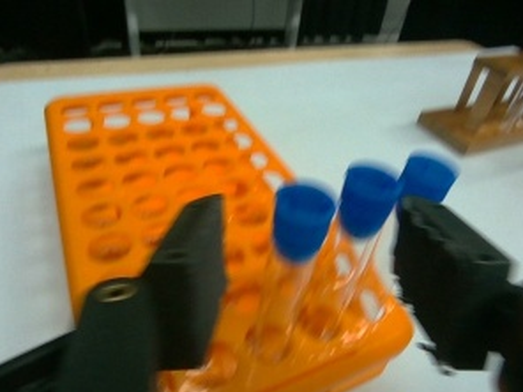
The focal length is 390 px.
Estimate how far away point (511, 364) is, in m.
0.068
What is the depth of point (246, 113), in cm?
38.0
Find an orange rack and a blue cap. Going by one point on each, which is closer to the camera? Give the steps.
Orange rack: pixel (159, 147), depth: about 23.3 cm
Blue cap: pixel (304, 205), depth: about 10.2 cm
Depths: 10.2 < 23.3
Answer: blue cap
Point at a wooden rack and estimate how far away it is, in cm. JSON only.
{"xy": [467, 126], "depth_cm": 37.2}
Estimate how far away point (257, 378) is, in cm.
13.3
